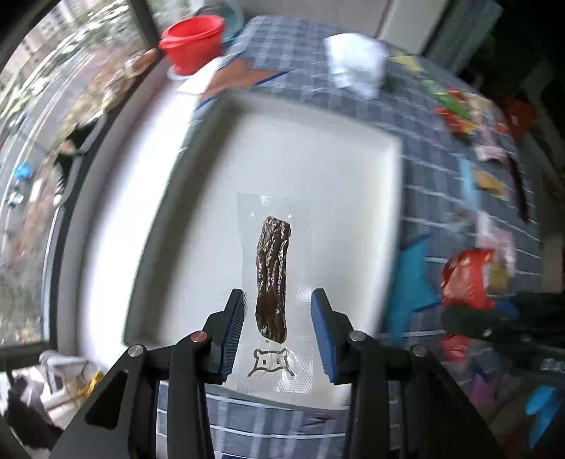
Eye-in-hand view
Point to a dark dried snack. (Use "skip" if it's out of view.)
column 272, row 279
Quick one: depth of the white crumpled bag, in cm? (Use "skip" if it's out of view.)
approximately 22.1 cm
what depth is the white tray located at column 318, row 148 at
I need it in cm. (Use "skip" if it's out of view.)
approximately 22.7 cm
